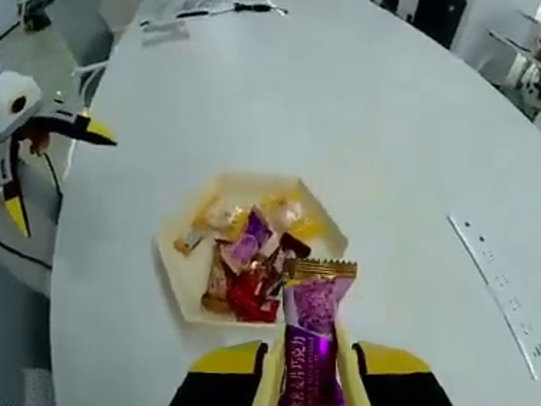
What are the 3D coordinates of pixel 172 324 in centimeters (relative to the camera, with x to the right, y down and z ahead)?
(-11.0, 13.1, 30.1)

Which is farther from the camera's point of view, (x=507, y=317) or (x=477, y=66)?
(x=477, y=66)

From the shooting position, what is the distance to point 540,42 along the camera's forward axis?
138.3 centimetres

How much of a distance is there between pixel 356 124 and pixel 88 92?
135.5 cm

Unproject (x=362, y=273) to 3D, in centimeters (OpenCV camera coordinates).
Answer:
(11.0, 8.6, 34.9)

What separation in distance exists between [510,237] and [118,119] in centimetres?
74.4

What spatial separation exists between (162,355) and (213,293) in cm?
9.0

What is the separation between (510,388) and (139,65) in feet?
3.192

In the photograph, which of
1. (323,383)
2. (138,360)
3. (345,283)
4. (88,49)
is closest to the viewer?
(323,383)

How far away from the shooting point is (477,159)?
509mm

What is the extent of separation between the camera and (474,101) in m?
0.681

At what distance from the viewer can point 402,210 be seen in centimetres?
41.5

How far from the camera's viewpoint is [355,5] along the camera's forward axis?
1.225m

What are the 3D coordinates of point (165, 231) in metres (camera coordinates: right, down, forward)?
(-0.125, 0.033, 0.345)

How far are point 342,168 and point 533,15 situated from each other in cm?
334.9

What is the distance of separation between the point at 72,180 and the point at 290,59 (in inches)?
22.32

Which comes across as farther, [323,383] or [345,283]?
[345,283]

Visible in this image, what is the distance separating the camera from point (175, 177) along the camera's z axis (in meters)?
0.436

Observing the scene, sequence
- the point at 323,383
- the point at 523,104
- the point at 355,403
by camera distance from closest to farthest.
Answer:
the point at 355,403 < the point at 323,383 < the point at 523,104

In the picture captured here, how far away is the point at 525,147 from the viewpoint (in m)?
0.573

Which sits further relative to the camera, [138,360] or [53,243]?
[53,243]

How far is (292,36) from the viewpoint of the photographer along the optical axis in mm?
822

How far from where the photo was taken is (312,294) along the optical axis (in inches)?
5.46
